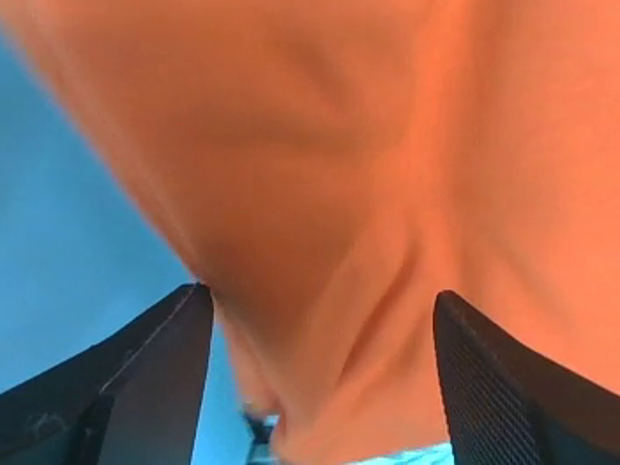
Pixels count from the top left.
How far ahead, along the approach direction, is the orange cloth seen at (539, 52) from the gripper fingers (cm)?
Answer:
4.2 centimeters
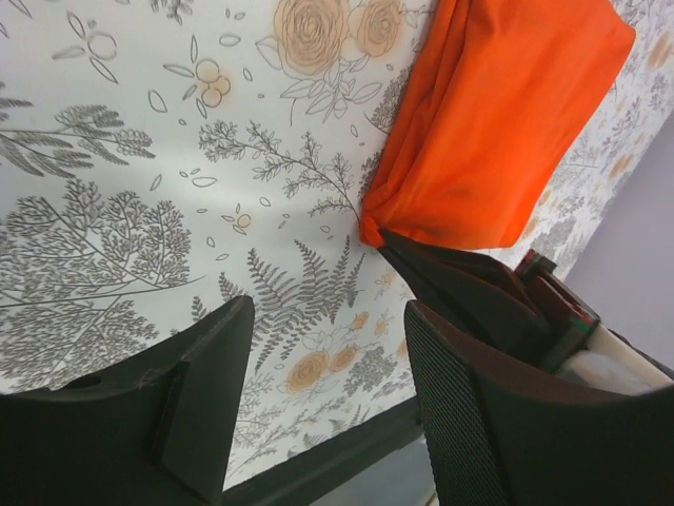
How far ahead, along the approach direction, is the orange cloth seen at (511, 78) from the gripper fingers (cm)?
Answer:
16.1 centimeters
